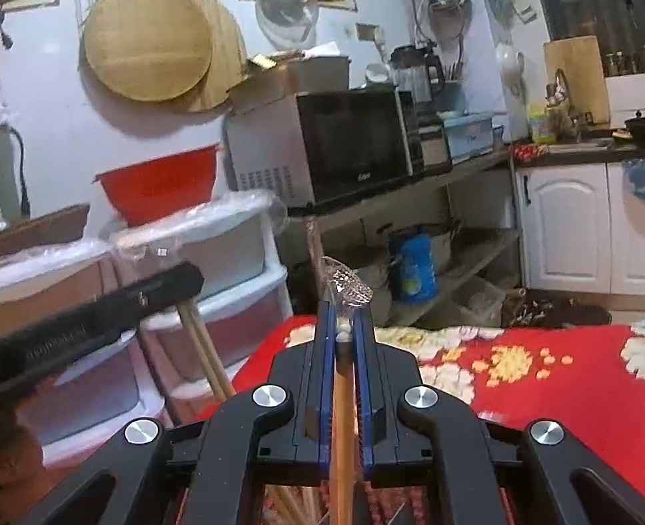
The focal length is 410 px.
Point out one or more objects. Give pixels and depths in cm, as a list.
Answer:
- red floral cloth [580,411]: 40.8 cm

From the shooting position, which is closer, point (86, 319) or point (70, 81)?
point (86, 319)

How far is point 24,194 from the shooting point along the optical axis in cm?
77.9

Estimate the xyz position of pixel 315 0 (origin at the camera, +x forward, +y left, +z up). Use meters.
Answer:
(1.198, 0.034, 0.892)

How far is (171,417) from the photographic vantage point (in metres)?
0.817

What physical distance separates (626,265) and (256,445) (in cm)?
184.9

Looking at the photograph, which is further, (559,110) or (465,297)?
(559,110)

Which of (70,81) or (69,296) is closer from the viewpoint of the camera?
(69,296)

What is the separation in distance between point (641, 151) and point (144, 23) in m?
1.770

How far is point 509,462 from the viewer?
0.210 ft

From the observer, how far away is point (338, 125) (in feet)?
3.148

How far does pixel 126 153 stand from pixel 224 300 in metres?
0.497

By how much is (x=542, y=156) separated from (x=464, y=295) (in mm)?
693

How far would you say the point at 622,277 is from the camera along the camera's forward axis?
1.421 m

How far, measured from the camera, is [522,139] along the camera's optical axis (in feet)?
6.285

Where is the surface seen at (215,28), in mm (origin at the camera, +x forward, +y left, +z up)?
(1045, 329, 684)

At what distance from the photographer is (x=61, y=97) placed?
2.667 ft

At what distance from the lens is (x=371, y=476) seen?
68mm
